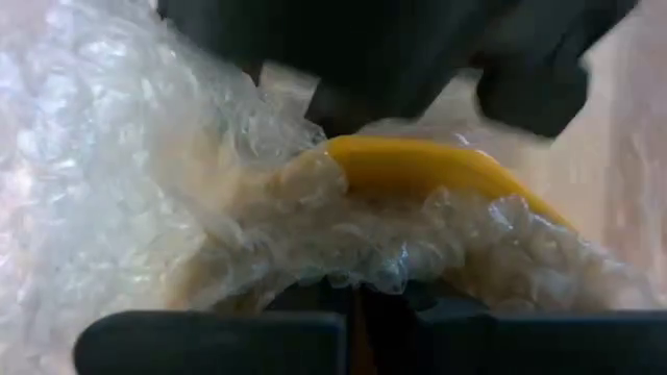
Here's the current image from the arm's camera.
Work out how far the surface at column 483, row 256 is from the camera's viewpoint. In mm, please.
About 90 mm from the camera.
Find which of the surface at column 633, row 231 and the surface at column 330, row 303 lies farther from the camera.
I think the surface at column 633, row 231.
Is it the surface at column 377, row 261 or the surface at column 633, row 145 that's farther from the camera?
The surface at column 633, row 145 is further away.
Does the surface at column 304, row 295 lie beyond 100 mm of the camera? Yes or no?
no
